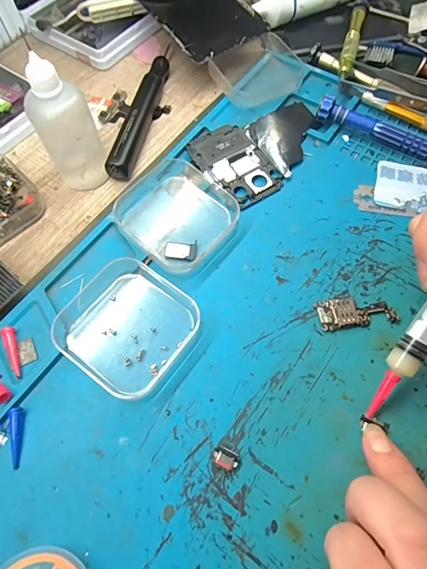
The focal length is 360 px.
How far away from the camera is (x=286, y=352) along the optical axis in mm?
197

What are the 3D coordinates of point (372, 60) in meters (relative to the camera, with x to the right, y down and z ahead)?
(0.130, -0.184, 0.296)

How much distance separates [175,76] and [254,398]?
0.271 m

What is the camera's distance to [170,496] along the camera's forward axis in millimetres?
168

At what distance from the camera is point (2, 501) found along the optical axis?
16.7cm

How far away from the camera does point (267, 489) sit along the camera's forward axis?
0.169m

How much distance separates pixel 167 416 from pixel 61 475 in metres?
0.057

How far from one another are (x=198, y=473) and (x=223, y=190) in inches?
6.66

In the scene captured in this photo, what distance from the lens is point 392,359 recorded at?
0.173 metres

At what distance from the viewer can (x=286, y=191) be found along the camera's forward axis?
0.245m

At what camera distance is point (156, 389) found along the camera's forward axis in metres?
0.189

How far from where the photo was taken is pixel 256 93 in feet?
0.925

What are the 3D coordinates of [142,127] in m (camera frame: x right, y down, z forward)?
(-0.054, -0.118, 0.272)

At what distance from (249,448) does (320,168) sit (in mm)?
188

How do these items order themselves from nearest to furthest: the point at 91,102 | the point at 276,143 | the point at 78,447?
the point at 78,447 → the point at 276,143 → the point at 91,102

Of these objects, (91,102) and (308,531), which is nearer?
(308,531)

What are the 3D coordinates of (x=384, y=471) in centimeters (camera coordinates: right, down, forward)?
(7.5, 8.2, 15.8)

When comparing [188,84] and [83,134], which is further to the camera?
[188,84]

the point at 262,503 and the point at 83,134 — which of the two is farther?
the point at 83,134

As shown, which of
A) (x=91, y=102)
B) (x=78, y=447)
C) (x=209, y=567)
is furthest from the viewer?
(x=91, y=102)

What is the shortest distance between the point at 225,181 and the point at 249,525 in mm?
197

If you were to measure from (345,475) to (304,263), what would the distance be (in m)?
0.115

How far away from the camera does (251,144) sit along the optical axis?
10.15 inches
